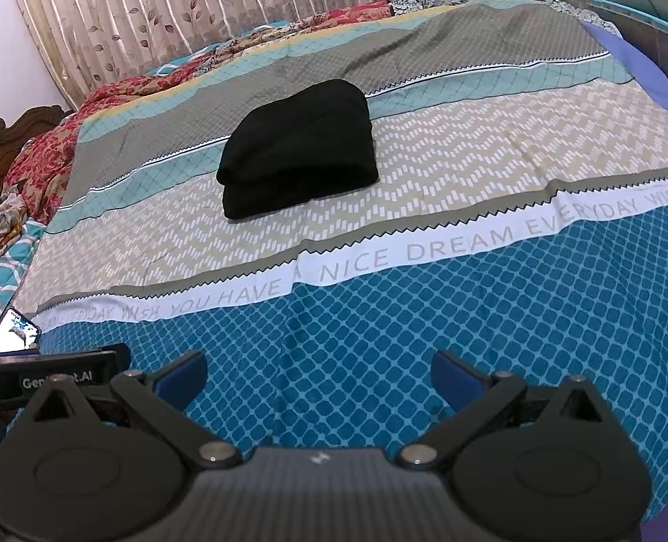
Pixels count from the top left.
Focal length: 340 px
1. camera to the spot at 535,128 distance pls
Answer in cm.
36.7 cm.
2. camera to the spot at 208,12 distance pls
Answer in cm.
98.5 cm.
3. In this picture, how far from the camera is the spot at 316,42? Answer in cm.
66.8 cm.
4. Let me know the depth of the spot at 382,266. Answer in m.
0.288 m.
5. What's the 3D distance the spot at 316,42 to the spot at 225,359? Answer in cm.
71.7 cm.
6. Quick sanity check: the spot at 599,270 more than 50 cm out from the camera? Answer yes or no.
No.
